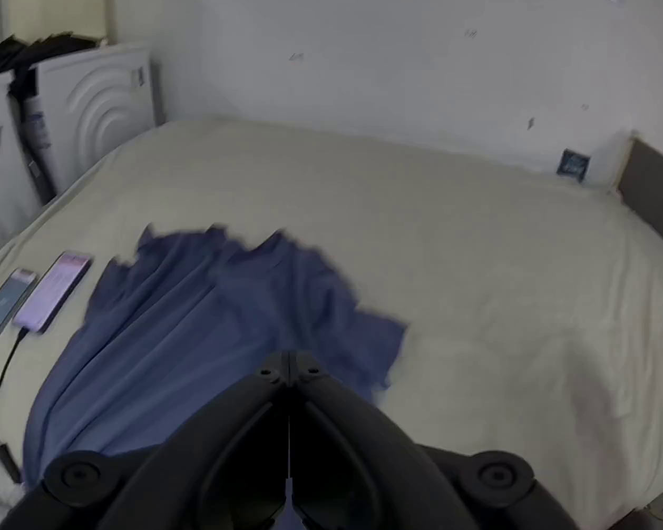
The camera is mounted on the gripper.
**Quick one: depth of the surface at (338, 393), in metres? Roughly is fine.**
0.08

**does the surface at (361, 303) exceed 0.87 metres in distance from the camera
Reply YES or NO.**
NO

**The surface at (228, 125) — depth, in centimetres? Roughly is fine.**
73

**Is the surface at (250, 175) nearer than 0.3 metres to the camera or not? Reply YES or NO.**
NO

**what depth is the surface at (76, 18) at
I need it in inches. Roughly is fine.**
22

